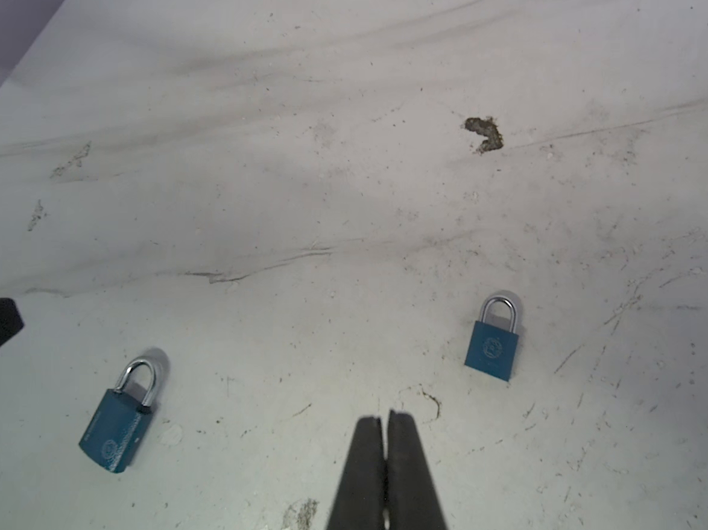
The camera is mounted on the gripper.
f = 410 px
The dark stain at pixel <482, 127> remains still. In the picture, must the padlock at pixel <120, 420> travel down or up to get to it?
up
Is the padlock at pixel <120, 420> on the right-hand or left-hand side of the dark stain at pixel <482, 127> in this picture?
left
Would a 1.9 cm gap between the fingers be too small for the padlock at pixel <120, 420>?
yep
